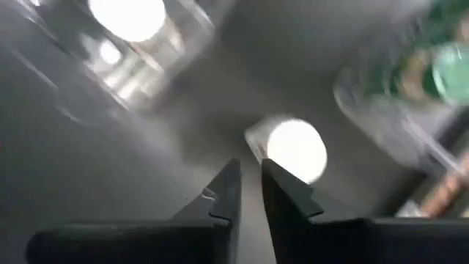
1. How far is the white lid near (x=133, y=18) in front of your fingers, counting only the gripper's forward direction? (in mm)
around 91 millimetres
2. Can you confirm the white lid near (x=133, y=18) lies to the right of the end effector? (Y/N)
N
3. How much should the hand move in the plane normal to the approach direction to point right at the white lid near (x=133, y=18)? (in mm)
left by 83 millimetres; up by 71 millimetres
